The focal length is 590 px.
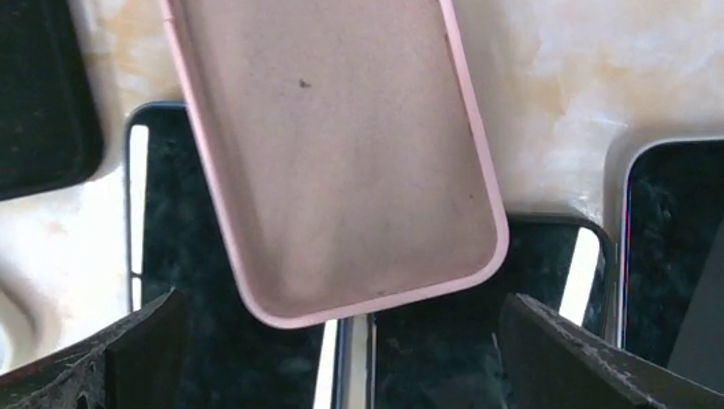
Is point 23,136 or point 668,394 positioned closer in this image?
point 668,394

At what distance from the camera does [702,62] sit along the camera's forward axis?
0.169m

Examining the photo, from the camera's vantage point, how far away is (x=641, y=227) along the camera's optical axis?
0.169 meters

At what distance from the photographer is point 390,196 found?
0.600 ft

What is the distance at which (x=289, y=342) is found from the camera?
18.7 centimetres

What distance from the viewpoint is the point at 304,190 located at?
185mm

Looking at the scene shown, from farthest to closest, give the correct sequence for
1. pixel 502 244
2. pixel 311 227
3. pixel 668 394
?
1. pixel 311 227
2. pixel 502 244
3. pixel 668 394

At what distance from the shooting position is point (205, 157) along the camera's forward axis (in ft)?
0.546

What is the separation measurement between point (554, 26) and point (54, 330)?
0.190m

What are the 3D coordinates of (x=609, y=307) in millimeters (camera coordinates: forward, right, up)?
(175, 74, -31)

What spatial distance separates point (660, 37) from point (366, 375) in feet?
0.439

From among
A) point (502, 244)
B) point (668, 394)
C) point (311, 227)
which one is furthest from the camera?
point (311, 227)

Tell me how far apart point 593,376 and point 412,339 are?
9.3 cm

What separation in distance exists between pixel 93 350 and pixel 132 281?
0.325 ft

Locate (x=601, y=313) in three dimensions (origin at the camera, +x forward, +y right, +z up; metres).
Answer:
(0.175, 0.071, -0.033)

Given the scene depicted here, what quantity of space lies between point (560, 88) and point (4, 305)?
19.2 cm

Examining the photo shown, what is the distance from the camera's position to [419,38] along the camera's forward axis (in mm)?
175

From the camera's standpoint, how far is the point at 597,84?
0.567 ft

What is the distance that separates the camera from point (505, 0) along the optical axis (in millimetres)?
172

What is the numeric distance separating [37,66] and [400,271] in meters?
0.130

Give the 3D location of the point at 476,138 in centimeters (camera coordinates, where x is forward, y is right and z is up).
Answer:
(16.8, 3.2, 1.8)

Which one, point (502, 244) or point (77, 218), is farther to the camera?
point (77, 218)

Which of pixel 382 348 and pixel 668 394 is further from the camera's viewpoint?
pixel 382 348
